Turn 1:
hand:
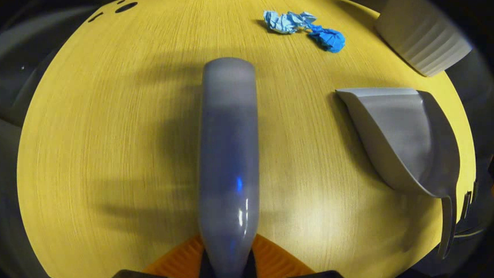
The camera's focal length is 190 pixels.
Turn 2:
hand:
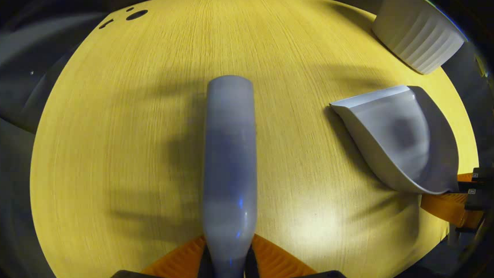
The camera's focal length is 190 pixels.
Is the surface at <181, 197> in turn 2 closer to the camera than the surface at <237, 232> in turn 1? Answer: no
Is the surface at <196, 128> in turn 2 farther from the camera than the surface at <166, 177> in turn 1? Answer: yes
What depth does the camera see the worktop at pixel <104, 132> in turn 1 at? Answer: 13.8 cm
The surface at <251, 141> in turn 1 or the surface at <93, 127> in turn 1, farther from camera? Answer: the surface at <93, 127> in turn 1
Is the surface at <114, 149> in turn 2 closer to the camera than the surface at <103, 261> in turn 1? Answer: no
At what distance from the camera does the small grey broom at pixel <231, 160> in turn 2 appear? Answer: 11.1 cm
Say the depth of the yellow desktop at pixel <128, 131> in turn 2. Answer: 17.2 cm
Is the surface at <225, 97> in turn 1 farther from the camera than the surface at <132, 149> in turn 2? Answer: no
